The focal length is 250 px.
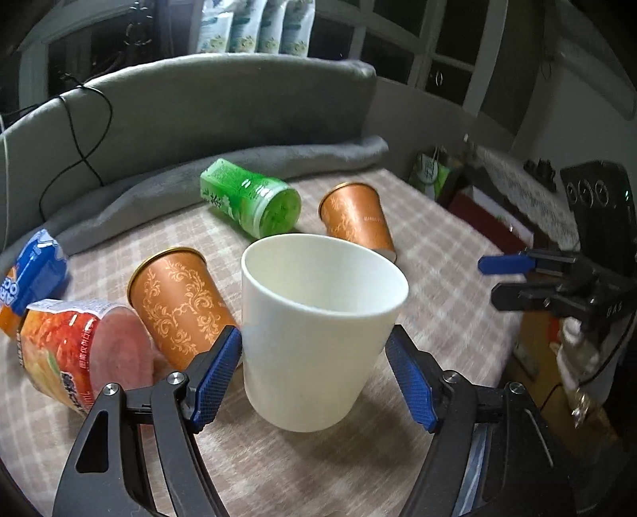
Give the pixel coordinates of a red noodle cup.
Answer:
(80, 350)

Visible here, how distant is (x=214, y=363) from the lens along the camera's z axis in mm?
83

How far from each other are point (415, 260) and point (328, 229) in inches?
4.58

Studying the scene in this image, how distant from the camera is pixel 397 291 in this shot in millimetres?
108

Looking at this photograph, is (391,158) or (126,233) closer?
(126,233)

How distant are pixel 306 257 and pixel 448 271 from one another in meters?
0.229

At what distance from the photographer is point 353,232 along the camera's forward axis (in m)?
0.226

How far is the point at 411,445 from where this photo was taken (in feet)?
0.458

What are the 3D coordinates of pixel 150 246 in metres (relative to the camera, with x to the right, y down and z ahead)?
(-0.189, -0.021, 0.237)

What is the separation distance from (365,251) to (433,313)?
5.94 inches

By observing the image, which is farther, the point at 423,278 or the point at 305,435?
the point at 423,278

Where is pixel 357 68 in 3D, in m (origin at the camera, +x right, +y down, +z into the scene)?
(0.081, -0.372, 0.350)

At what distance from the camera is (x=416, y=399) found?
0.248 feet

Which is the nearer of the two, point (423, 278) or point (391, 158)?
point (423, 278)

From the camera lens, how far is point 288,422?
0.105m

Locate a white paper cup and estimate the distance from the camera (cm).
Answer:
(319, 330), 7.7 cm

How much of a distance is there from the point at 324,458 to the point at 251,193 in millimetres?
237

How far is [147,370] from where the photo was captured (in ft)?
0.440

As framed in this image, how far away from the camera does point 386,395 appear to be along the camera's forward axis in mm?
168
